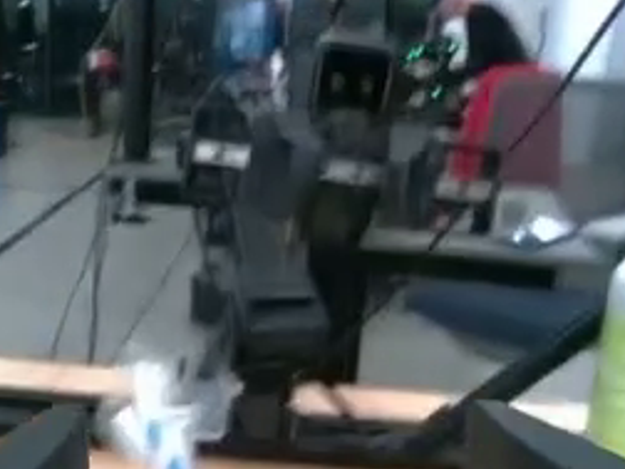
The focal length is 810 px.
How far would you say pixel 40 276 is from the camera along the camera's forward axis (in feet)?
12.511

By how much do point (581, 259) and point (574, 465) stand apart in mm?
1285

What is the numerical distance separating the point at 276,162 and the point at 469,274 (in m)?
0.907

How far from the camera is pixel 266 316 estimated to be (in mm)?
682

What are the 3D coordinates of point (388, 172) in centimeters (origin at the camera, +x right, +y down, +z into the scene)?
(4.0, -3.4, 46.0)

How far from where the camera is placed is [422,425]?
729 millimetres

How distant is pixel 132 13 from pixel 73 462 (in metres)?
1.355

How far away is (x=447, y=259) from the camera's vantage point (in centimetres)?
130.9

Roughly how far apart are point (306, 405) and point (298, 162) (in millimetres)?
401

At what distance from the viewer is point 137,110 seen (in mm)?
1376

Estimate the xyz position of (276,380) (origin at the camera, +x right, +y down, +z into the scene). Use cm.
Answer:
(-3.4, 13.1, 71.6)

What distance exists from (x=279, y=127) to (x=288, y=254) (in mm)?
277

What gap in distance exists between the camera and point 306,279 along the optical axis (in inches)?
28.17

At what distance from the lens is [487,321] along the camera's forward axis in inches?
86.77

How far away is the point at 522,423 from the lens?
0.327 feet

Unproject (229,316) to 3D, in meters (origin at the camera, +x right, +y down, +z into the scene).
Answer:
(-0.073, 0.071, 0.687)

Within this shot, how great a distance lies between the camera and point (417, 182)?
47.1 centimetres
